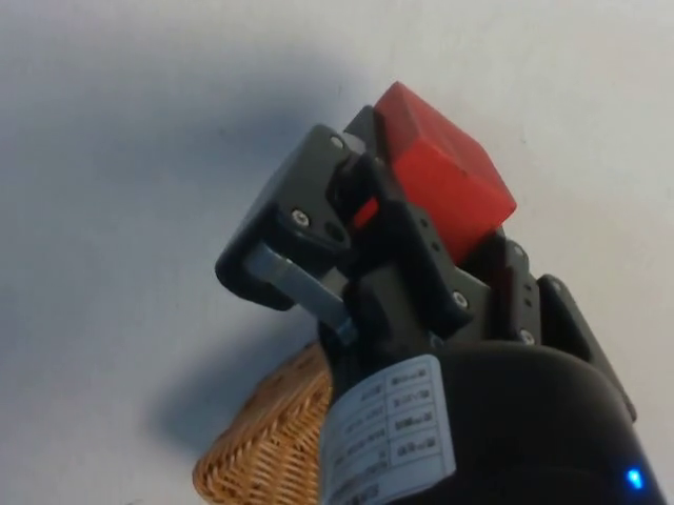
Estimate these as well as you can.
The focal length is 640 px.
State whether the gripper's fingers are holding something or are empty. The gripper's fingers are holding a red block.
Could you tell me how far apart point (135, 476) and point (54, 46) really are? 29.6 cm
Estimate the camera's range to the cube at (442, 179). 20.7 cm
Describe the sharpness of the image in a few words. Slightly soft and a bit blurry.
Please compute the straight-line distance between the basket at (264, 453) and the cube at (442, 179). 28.1 cm
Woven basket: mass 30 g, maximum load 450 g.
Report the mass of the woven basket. The woven basket has a mass of 30 g.
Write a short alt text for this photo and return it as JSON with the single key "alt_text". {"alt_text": "A black robot gripper holding a red block above a pale surface, with a woven basket partly hidden beneath it."}
